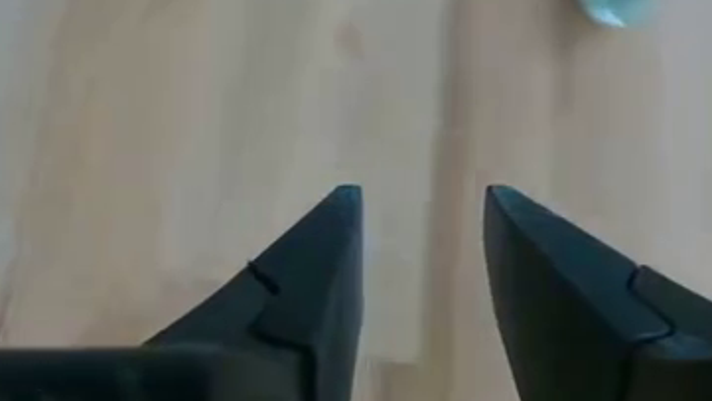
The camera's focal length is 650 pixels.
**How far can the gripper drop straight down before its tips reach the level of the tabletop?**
10.9 cm.

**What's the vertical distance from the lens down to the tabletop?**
21.8 cm.

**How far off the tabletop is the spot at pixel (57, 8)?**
0.0 cm.

